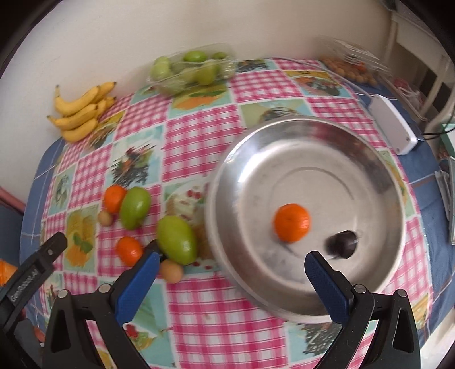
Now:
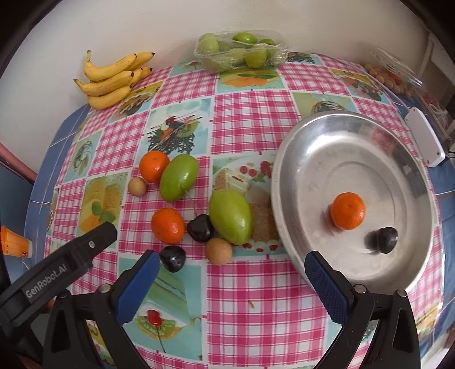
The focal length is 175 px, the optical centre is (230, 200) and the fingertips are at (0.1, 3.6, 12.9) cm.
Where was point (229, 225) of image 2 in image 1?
[173, 248]
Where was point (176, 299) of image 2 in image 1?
[145, 314]
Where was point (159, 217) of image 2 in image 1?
[120, 244]
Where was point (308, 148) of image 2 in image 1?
[249, 162]
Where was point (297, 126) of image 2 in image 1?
[235, 143]
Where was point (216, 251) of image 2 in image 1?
[167, 271]
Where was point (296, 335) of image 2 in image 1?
[256, 344]
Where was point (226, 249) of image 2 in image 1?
[175, 269]
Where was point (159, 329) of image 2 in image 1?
[137, 340]
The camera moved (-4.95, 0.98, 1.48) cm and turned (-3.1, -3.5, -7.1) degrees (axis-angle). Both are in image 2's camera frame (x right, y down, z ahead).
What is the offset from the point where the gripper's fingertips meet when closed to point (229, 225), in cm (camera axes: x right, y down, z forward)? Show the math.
Same point in image 1: (173, 248)
Lens distortion: too large to triangulate
Depth by eye ≈ 14.8 cm
Right of the camera = (x - centre x) * depth / focal length = (229 - 230) * 14.8 / 175 = -0.1 cm
Down from the camera = (y - centre y) * depth / focal length = (225 - 200) * 14.8 / 175 = 2.1 cm
Offset = (right, down, depth) - fingertips = (-0.1, 2.1, 14.8) - (0.1, 3.6, 12.9) = (-0.2, -1.5, 1.9) cm
Is that point where the fingertips would close? no
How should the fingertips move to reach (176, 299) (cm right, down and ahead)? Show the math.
Same point in image 1: (145, 314)
Lens distortion: too large to triangulate
Depth by eye ≈ 15.8 cm
Right of the camera ≈ -5.7 cm
Down from the camera ≈ 10.6 cm
Offset = (right, down, depth) - fingertips = (-5.7, 10.6, 15.8) - (0.1, 3.6, 12.9) = (-5.8, 7.0, 2.9) cm
Is that point where the fingertips would close? no
